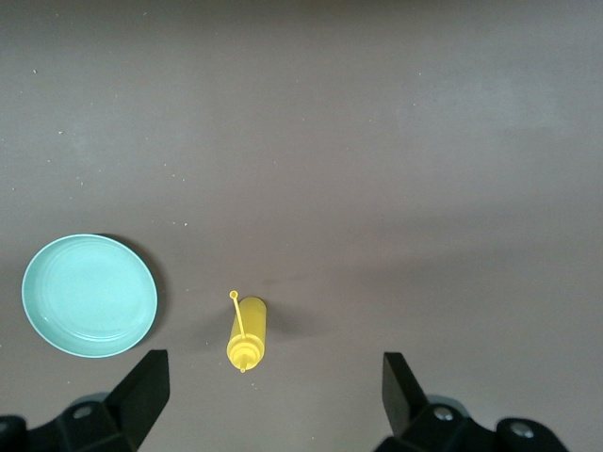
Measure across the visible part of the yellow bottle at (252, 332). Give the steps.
True span ≈ 4.6 cm
Edges: (232, 331), (266, 333)
Apparent span = √((266 - 232)² + (333 - 331)²) = 34 px
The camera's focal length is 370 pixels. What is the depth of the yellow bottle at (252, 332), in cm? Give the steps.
Distance = focal length · true span / apparent span = 370 · 4.6 / 34 = 50.1 cm
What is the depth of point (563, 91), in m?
0.57
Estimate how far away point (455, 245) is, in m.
0.60
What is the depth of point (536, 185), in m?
0.60
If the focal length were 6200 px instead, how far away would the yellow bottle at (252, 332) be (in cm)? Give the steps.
Distance = focal length · true span / apparent span = 6200 · 4.6 / 34 = 838.8 cm
